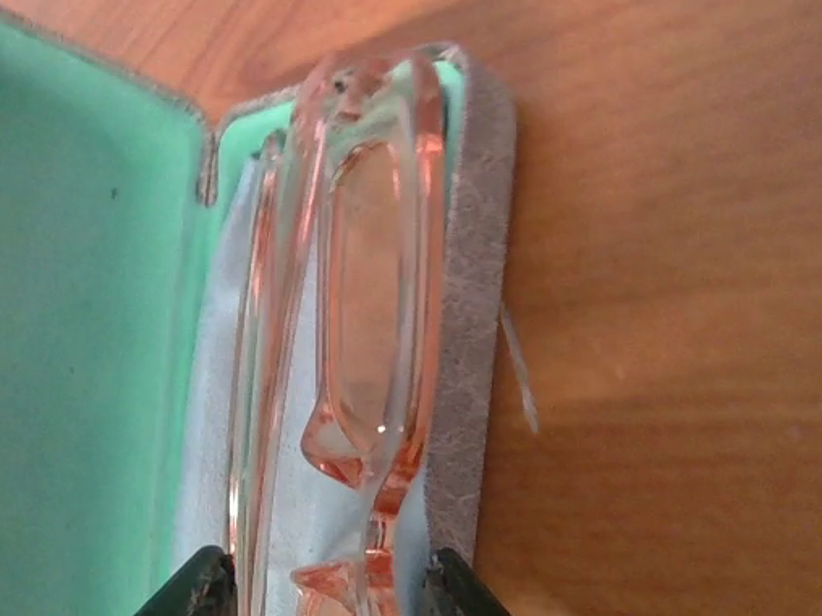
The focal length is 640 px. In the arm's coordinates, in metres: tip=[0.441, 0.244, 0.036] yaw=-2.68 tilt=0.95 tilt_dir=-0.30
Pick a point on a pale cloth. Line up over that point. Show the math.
Pale cloth: at (206, 513)
Where the gripper would land: (352, 568)
Offset right in the image: about -0.037 m
Offset up in the image: about 0.005 m
Image right, in the arm's axes = (cos(yaw), sin(yaw)) = (cos(-2.68), sin(-2.68)) = (-0.895, -0.445)
Image up, in the arm's axes = (-sin(yaw), cos(yaw)) = (0.445, -0.895)
Move = offset right * image right + offset up * image up = -0.037 * (-0.895, -0.445) + 0.005 * (0.445, -0.895) = (0.035, 0.012) m
Goal = tip + move = (0.441, 0.244) + (0.035, 0.012) = (0.476, 0.256) m
Length of the move = sqrt(0.035^2 + 0.012^2) = 0.037 m
Lined up before the move (within 0.02 m)? 0.037 >= 0.02, so no
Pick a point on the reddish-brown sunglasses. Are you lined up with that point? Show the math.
Reddish-brown sunglasses: at (363, 298)
Where the gripper would land: (352, 568)
Offset right in the image: about 0.001 m
Offset up in the image: about 0.043 m
Image right, in the arm's axes = (cos(yaw), sin(yaw)) = (cos(-2.68), sin(-2.68)) = (-0.895, -0.445)
Image up, in the arm's axes = (-sin(yaw), cos(yaw)) = (0.445, -0.895)
Move = offset right * image right + offset up * image up = 0.001 * (-0.895, -0.445) + 0.043 * (0.445, -0.895) = (0.018, -0.039) m
Goal = tip + move = (0.441, 0.244) + (0.018, -0.039) = (0.459, 0.205) m
Length of the move = sqrt(0.018^2 + (-0.039)^2) = 0.043 m
Lined up (within 0.02 m)? 0.043 >= 0.02, so no
